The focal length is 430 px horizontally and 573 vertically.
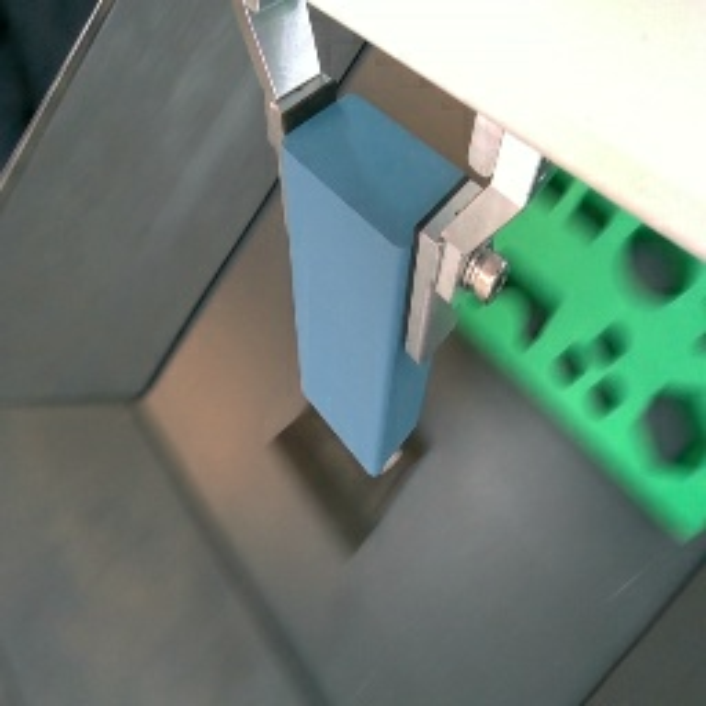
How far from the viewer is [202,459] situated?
51.2 cm

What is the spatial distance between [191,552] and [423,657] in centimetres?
26.0

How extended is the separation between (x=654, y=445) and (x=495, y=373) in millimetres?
140

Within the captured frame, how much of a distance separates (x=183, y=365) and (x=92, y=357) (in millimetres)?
106

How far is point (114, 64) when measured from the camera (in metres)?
0.44

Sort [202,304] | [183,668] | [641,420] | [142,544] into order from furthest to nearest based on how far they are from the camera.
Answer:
[202,304], [142,544], [183,668], [641,420]

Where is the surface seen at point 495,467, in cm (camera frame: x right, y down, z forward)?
(14.5, 8.3, 41.4)

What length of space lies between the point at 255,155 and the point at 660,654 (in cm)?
52.4

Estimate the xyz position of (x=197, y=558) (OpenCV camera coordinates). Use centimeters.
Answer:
(-16.4, 17.1, 47.5)

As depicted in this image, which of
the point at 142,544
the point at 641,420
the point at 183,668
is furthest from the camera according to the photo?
the point at 142,544

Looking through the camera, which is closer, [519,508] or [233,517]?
[519,508]

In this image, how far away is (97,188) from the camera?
0.46 m

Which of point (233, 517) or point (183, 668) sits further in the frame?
point (233, 517)

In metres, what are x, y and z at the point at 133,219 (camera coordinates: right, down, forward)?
(-0.237, -0.113, 0.481)

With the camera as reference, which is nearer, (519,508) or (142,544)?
(519,508)

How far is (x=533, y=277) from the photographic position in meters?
0.37

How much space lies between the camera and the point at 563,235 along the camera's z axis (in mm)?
367

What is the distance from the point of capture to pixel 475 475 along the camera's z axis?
41.8 centimetres

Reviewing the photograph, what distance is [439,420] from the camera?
1.421 ft

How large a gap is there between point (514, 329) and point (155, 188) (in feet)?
1.29

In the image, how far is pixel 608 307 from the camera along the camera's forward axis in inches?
13.87

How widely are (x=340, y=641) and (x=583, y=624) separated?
0.23 meters

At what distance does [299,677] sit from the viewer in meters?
0.45
